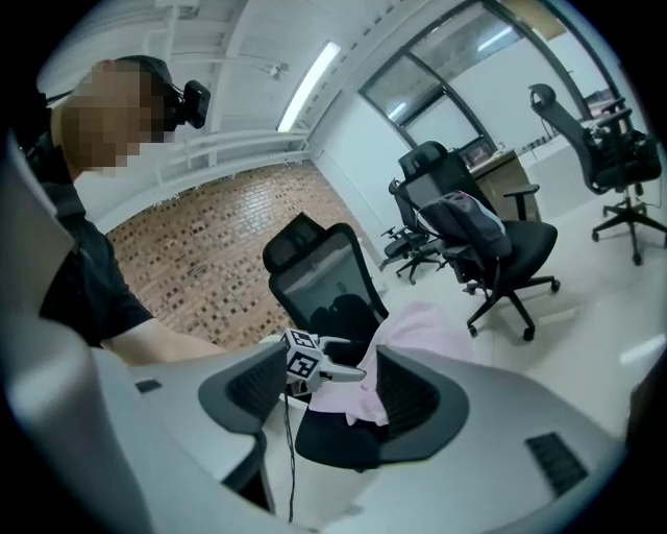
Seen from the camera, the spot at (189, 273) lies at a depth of 1.2 m.
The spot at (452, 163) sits 0.7 m from the camera.
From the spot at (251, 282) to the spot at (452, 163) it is 2.0 m.
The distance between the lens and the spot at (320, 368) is 0.3 m.
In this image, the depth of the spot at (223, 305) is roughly 1.3 m.
